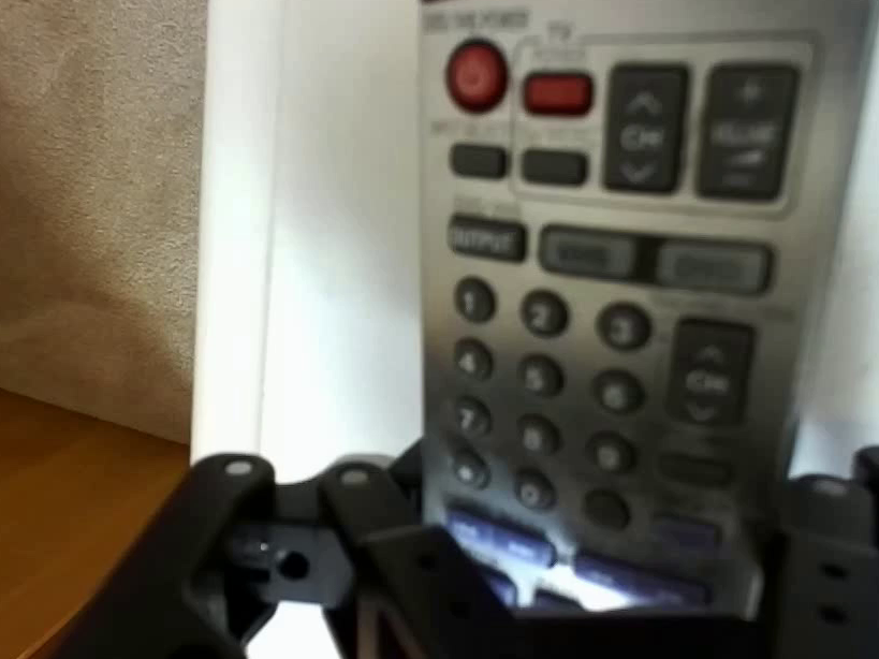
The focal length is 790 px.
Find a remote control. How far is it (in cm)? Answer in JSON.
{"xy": [641, 82], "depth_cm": 8.5}
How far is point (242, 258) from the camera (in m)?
0.18
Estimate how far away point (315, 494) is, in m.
0.12
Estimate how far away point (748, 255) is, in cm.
8.5
